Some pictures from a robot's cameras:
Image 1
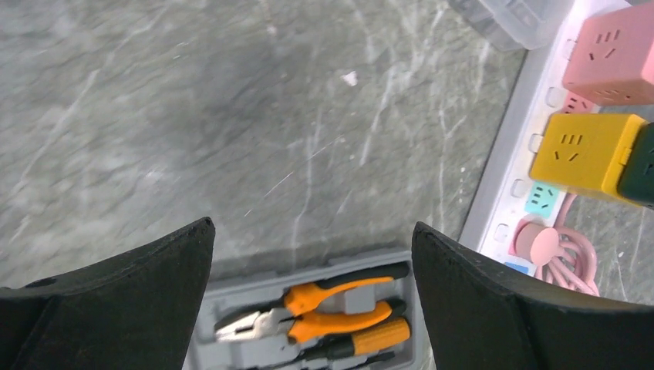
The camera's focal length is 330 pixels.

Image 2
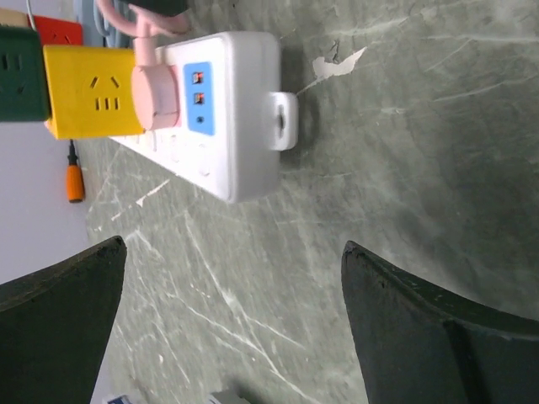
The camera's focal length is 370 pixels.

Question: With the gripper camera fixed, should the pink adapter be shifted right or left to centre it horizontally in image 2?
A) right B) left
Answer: A) right

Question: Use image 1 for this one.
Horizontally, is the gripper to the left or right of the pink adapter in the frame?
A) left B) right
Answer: A) left

